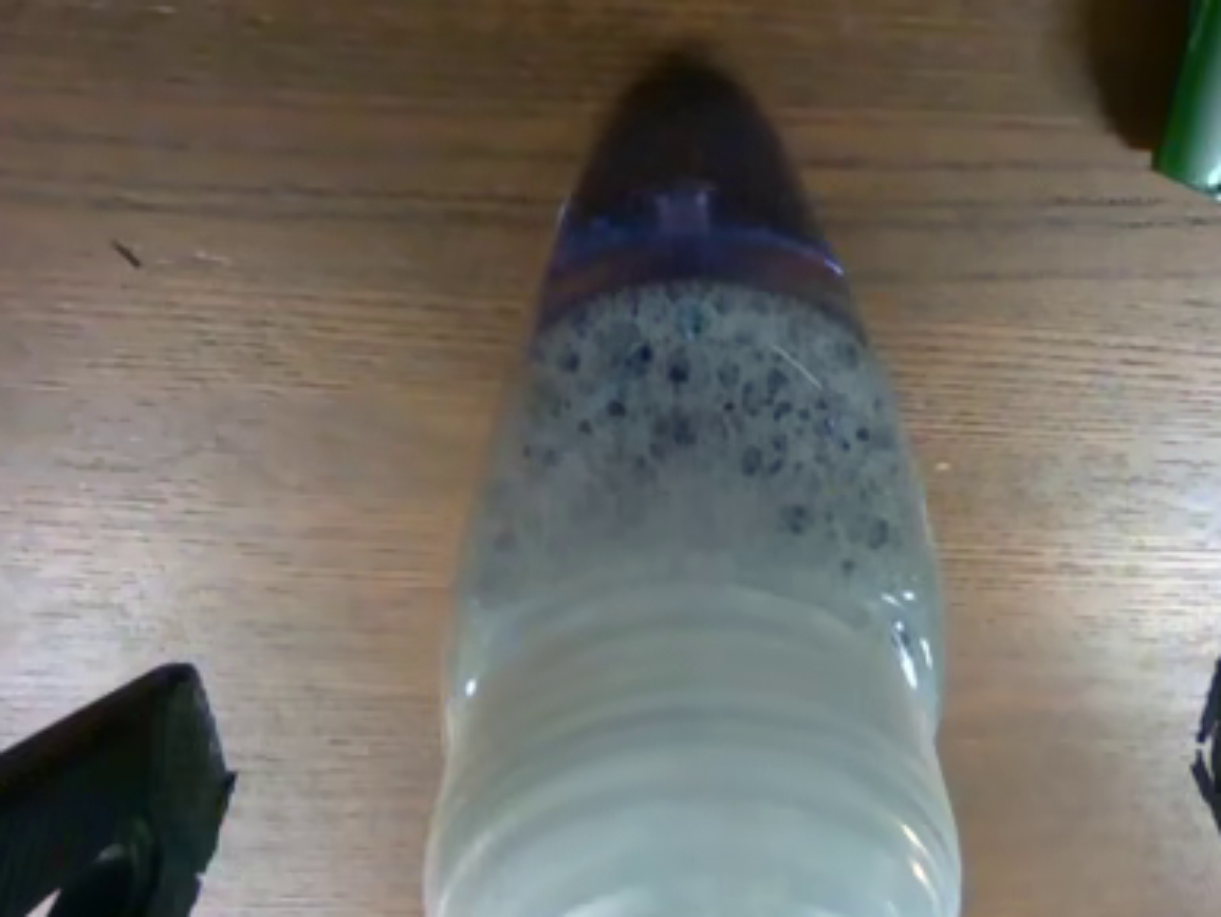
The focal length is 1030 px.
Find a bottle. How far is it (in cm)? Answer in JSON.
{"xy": [692, 718], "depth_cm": 7.3}
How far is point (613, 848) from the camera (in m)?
0.07
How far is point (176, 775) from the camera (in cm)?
8.8
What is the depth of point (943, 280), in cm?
19.0
